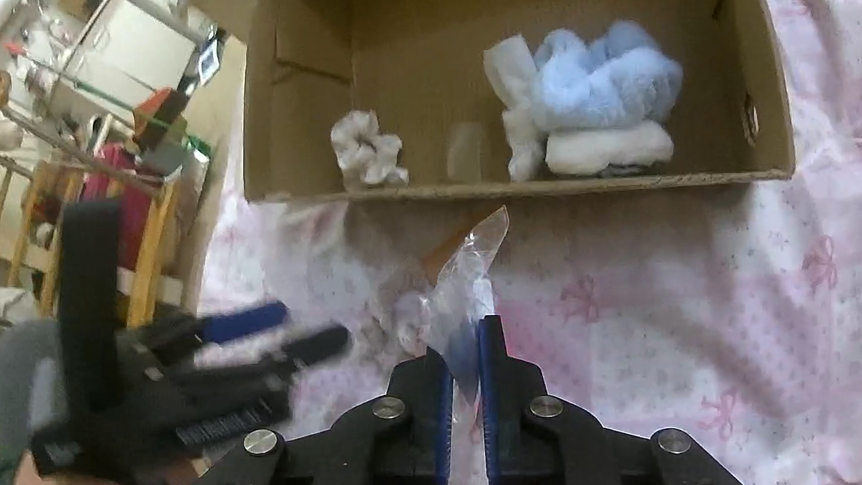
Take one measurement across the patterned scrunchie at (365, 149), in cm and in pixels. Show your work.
Actual size ≈ 4.8 cm
Edges: (336, 156), (402, 143)
Size in the image = √((402 − 336)² + (156 − 143)²) = 67 px
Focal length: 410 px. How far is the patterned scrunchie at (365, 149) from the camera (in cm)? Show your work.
Distance from the camera = focal length × actual size / size in the image = 410 × 4.8 / 67 = 29.4 cm
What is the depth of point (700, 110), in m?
0.196
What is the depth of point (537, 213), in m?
0.222
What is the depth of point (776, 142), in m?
0.119
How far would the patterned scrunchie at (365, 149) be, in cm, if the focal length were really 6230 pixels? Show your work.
Distance from the camera = focal length × actual size / size in the image = 6230 × 4.8 / 67 = 446.3 cm
